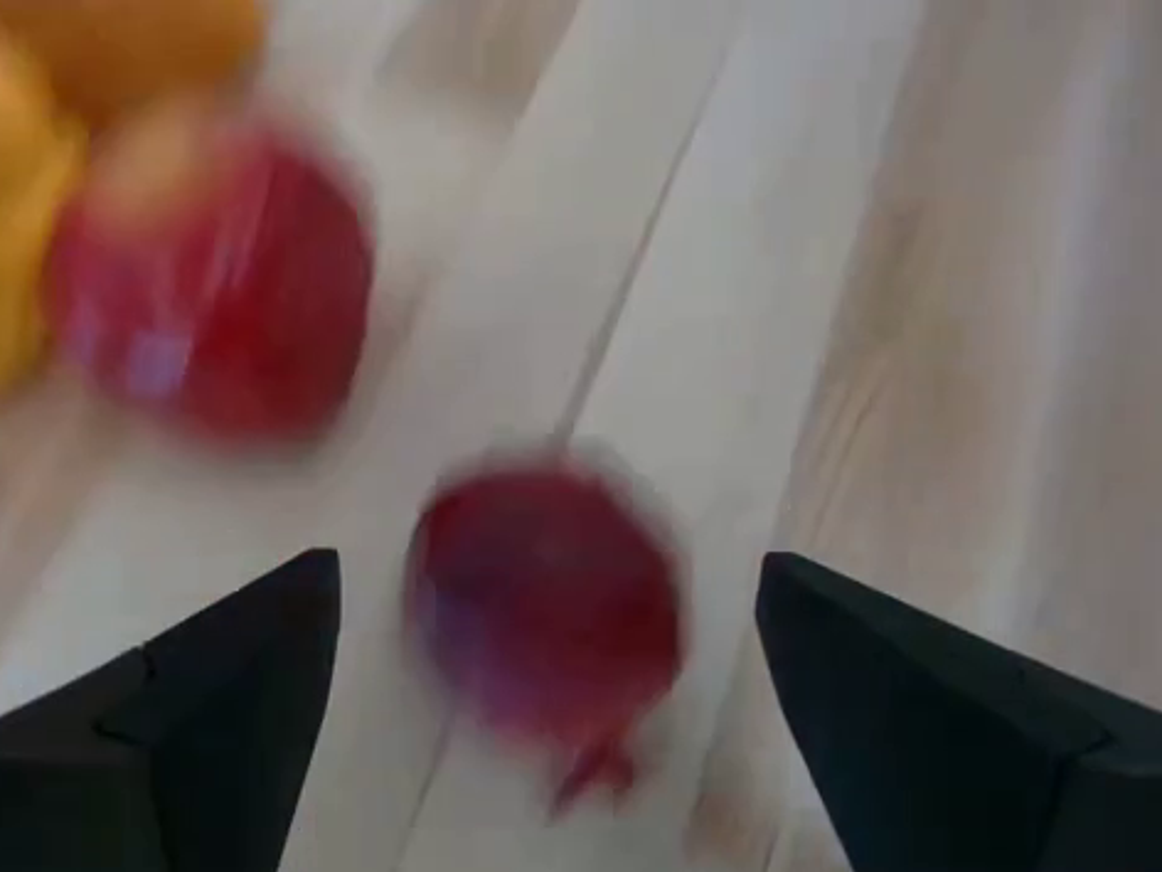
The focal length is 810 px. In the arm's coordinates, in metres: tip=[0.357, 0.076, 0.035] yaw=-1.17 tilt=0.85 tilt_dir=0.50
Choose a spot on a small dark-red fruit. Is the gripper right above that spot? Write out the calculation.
Small dark-red fruit: at (545, 612)
Going straight down, the gripper lands at: (553, 599)
Offset right in the picture ≈ -0.002 m
Offset up in the picture ≈ -0.001 m
Picture right, in the arm's axes = (cos(yaw), sin(yaw)) = (cos(-1.17), sin(-1.17)) = (0.390, -0.921)
Picture up, in the arm's axes = (-sin(yaw), cos(yaw)) = (0.921, 0.390)
Move = offset right × picture right + offset up × picture up = -0.002 × (0.390, -0.921) + (-0.001) × (0.921, 0.390) = (-0.002, 0.001) m
Goal = tip + move = (0.357, 0.076) + (-0.002, 0.001) = (0.355, 0.077) m
Length of the move = √((-0.002)² + 0.001²) = 0.002 m
Lined up (within 0.02 m)? 0.002 < 0.02, so yes
